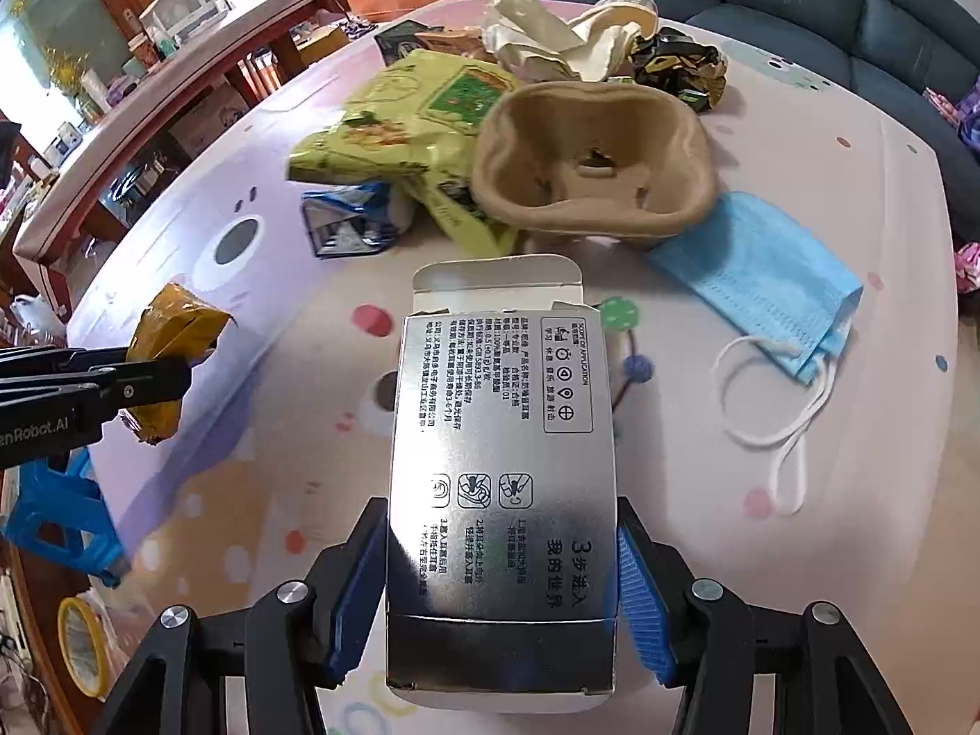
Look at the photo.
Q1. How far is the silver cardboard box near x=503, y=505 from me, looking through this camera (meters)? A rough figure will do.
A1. The silver cardboard box near x=503, y=505 has a depth from the camera of 0.11 m.

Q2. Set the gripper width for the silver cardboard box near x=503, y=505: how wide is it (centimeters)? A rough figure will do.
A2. The span of the silver cardboard box near x=503, y=505 from edge to edge is 6 cm.

